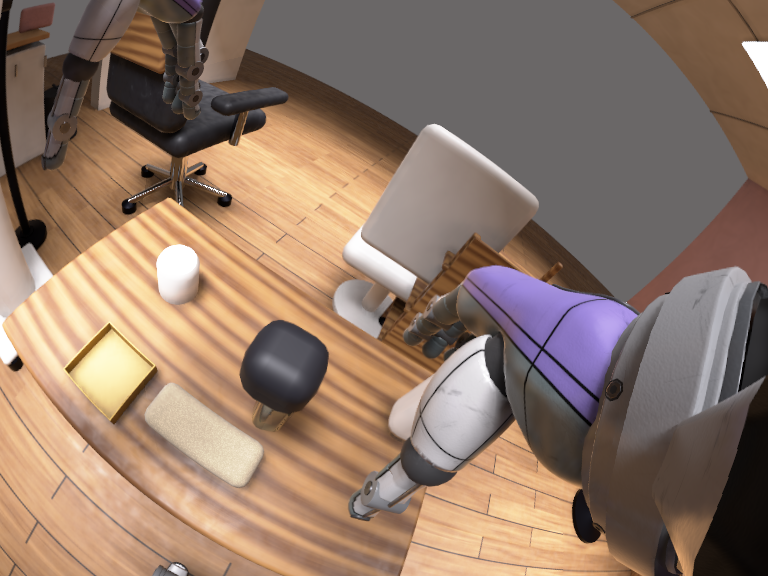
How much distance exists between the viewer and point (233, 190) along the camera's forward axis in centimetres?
195.9

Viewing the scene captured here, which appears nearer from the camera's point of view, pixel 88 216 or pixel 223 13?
pixel 88 216

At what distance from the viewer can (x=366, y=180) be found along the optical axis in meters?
2.953

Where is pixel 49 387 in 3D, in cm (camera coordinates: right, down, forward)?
(-56.4, 16.8, 29.1)

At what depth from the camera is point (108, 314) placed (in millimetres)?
432

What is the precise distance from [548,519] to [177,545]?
2.026m

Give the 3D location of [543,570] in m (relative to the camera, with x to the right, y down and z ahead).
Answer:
(0.957, 1.696, 1.159)

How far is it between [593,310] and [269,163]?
272.9cm

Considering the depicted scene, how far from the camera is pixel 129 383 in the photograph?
1.277ft

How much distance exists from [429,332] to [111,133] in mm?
2992

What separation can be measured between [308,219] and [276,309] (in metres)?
1.621

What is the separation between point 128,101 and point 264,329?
4.718 feet

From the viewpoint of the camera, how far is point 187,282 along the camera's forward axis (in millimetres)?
503

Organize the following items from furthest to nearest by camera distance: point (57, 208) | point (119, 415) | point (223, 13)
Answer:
point (223, 13) → point (57, 208) → point (119, 415)

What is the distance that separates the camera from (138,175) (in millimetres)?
1588

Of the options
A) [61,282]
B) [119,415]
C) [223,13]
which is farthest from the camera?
[223,13]

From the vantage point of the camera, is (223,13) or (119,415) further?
(223,13)

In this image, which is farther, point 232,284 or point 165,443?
point 232,284

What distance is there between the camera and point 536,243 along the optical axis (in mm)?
4455

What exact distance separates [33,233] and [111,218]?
20.51 inches

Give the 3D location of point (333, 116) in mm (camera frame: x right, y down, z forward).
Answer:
(-686, -2329, 3791)

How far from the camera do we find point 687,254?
268.2cm

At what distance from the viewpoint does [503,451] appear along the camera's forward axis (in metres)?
1.654
